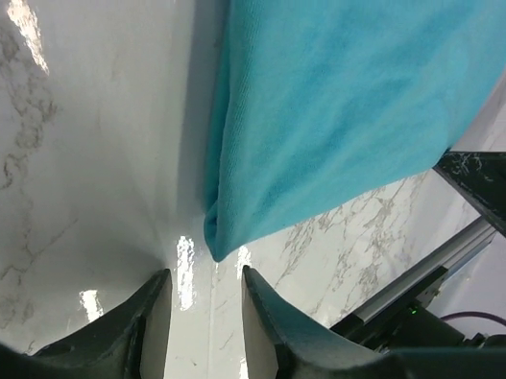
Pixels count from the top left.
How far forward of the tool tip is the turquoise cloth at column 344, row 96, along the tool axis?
5.1 cm
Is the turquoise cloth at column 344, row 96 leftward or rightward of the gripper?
Right
